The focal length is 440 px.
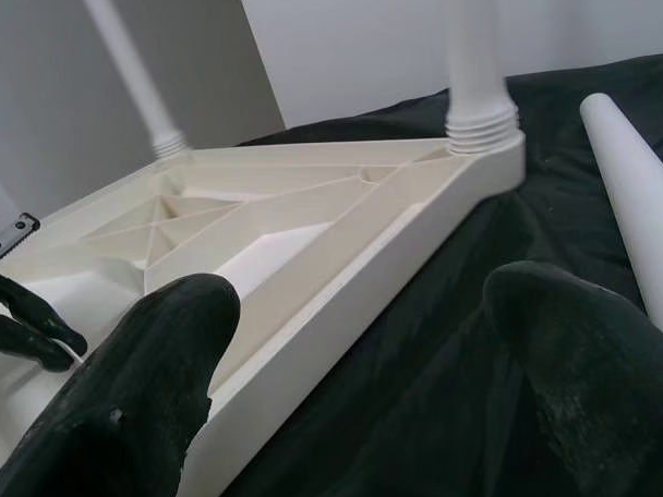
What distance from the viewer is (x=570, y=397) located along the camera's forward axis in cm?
7.6

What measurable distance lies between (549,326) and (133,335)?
7.2 centimetres

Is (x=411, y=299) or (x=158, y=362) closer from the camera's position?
(x=158, y=362)

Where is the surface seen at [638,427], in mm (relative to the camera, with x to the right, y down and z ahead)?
(43, 25, 62)

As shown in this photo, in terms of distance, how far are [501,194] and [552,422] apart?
24.3 cm

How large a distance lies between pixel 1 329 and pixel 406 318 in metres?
0.234

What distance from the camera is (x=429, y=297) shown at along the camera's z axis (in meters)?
0.228

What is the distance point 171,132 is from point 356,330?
45.1 cm

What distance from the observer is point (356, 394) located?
0.188m

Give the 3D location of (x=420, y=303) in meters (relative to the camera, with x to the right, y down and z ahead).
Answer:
(0.045, 0.028, 0.225)

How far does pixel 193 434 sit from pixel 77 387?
0.080 feet

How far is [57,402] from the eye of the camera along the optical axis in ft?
0.196

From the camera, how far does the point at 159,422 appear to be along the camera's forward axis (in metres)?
0.066

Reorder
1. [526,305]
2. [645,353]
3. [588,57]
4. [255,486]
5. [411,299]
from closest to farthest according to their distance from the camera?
1. [645,353]
2. [526,305]
3. [255,486]
4. [411,299]
5. [588,57]

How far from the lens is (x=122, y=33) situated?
537mm

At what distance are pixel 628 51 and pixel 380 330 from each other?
0.385 m

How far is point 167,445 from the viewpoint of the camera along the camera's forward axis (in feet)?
0.222

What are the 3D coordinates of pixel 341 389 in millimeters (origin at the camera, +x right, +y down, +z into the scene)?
(4, 61, 191)

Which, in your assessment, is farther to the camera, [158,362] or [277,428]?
[277,428]

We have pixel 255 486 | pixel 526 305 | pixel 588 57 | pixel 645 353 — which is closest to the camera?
pixel 645 353

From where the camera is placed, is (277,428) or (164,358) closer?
(164,358)

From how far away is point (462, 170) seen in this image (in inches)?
10.75

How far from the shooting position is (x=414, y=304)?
0.226 meters
